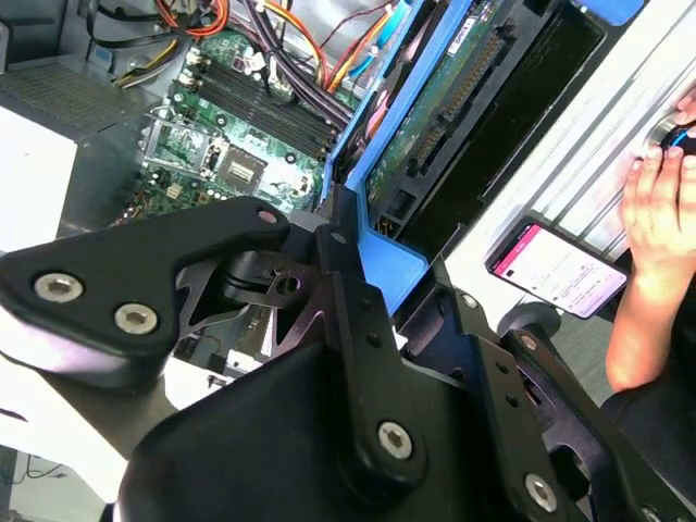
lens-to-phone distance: 493 millimetres
